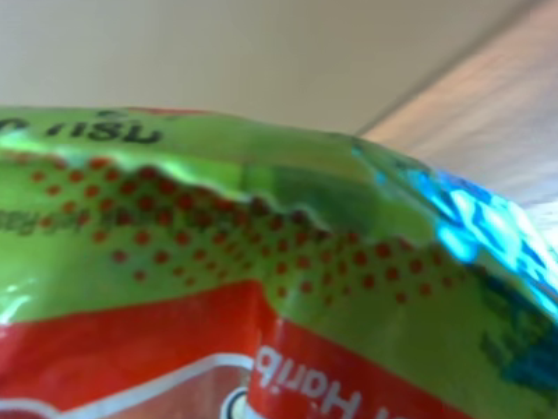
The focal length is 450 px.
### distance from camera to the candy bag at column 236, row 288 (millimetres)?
Roughly 73 mm.

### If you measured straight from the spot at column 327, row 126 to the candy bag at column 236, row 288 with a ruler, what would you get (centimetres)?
I'd say 28.1 cm.

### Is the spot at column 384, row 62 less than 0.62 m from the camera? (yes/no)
yes

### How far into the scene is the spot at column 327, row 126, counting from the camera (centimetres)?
34.1 cm.

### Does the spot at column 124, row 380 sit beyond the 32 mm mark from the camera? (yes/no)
yes

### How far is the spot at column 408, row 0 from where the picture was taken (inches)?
The depth is 8.6 in.

